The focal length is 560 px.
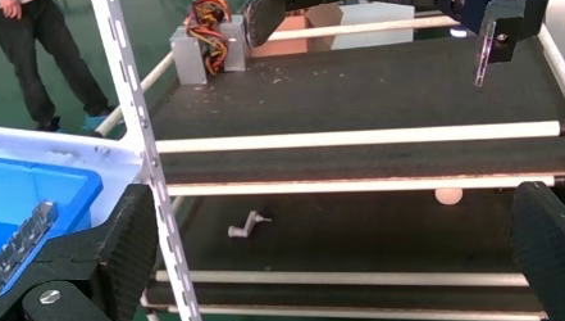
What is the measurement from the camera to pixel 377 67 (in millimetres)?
1573

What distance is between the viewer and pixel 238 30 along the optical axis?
1.732 metres

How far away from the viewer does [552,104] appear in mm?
1145

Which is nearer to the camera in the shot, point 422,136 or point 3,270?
point 3,270

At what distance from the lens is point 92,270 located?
0.117m

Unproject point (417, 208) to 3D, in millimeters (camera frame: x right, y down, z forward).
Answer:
(396, 142, 1624)

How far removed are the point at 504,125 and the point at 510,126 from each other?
0.040 feet

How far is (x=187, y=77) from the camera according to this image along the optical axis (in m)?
1.718

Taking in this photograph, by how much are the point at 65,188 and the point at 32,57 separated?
3279 millimetres

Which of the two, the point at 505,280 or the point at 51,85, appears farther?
the point at 51,85

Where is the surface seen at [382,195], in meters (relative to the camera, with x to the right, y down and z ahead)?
(0.307, 0.109, 1.699)

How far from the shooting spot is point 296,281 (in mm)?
1434

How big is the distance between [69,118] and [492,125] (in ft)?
10.876

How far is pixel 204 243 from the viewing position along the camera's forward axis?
1.621 m

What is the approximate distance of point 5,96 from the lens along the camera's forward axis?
4075mm

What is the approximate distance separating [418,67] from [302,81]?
32.1cm

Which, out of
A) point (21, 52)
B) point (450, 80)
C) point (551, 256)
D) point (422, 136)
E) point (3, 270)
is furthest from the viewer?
point (21, 52)

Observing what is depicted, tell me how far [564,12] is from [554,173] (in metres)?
0.984

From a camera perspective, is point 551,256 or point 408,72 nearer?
point 551,256

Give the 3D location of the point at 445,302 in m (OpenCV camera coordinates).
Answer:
(0.392, 0.341, 1.321)

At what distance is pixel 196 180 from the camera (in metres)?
1.278

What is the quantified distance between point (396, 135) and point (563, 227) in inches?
39.96

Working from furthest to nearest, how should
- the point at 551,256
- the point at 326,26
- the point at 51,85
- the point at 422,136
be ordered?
1. the point at 51,85
2. the point at 326,26
3. the point at 422,136
4. the point at 551,256
